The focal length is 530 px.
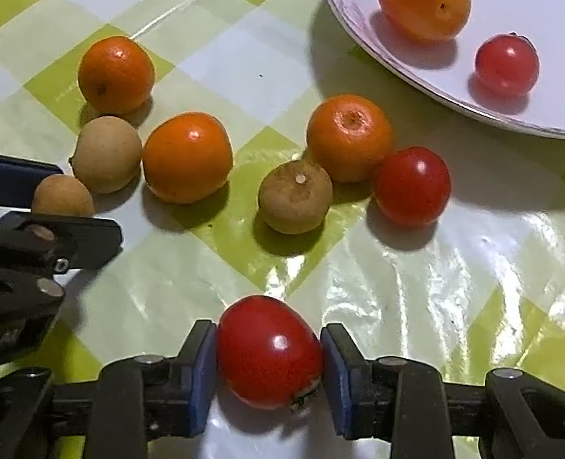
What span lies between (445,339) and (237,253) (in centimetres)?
7.8

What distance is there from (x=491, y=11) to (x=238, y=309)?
0.201 m

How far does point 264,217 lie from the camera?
181 millimetres

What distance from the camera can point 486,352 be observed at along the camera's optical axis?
0.165m

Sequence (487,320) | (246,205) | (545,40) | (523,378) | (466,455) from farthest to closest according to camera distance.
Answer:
(545,40)
(246,205)
(487,320)
(466,455)
(523,378)

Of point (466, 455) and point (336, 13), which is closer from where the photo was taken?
point (466, 455)

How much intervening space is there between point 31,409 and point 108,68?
15.8 cm

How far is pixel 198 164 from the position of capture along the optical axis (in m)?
0.179

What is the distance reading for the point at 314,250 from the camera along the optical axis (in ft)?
0.614

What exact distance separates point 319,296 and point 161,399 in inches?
3.56

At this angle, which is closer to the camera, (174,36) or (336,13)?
(336,13)

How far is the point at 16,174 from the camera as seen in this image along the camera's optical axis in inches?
6.51

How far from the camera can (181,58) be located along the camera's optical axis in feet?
0.770

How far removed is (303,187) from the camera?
175mm

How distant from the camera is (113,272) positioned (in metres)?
0.184

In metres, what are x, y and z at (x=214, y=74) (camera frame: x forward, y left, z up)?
(0.229, 0.030, 0.069)

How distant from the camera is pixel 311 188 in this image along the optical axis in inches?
6.90

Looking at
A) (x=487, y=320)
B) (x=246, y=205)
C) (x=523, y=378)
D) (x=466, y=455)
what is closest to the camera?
(x=523, y=378)

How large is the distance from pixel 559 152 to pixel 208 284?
0.504ft

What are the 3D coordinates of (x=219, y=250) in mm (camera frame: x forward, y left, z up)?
(188, 22, -8)

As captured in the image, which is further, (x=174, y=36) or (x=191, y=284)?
(x=174, y=36)

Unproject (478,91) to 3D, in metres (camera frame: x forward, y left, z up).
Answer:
(0.211, -0.084, 0.058)

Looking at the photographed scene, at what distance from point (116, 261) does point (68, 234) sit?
1.29 inches
